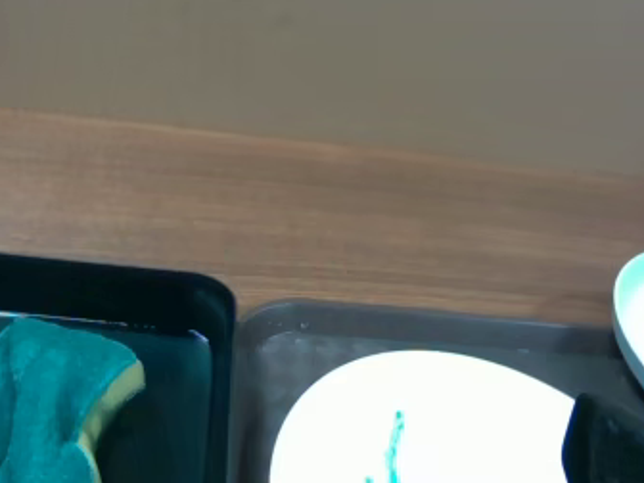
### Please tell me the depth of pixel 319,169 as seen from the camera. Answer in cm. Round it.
Approximately 57 centimetres.

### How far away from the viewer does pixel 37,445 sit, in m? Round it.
Close to 0.24 metres.

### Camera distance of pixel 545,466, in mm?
Roughly 323 millimetres.

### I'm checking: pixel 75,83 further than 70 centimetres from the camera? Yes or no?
no

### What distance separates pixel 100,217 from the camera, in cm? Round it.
Its depth is about 44 centimetres.

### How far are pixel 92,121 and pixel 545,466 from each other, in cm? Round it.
Around 47 centimetres.

